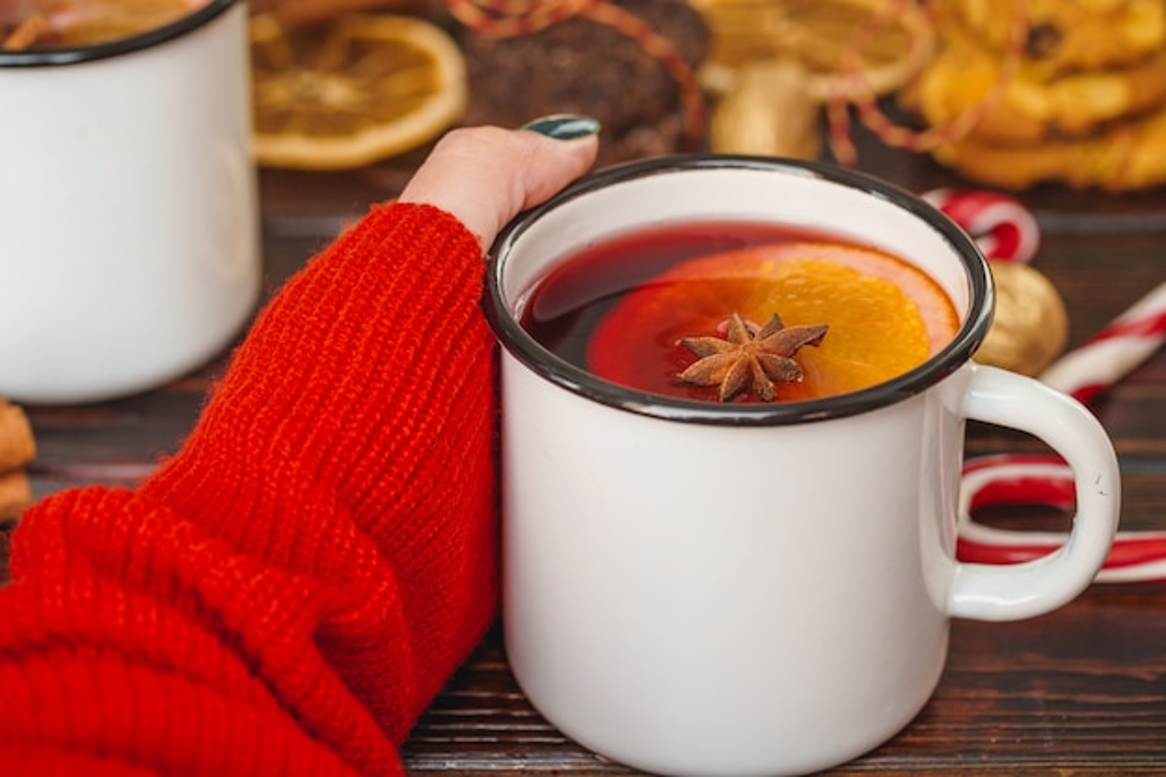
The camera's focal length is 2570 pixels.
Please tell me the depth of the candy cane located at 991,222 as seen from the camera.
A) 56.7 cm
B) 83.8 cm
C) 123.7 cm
A)

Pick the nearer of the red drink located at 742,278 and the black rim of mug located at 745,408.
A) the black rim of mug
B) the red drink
A)

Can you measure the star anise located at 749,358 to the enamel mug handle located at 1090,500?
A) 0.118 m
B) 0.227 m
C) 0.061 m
C)

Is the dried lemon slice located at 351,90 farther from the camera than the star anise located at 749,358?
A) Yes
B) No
A)

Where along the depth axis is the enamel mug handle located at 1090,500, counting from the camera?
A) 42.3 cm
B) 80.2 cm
A)

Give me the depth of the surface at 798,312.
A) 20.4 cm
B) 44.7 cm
B)

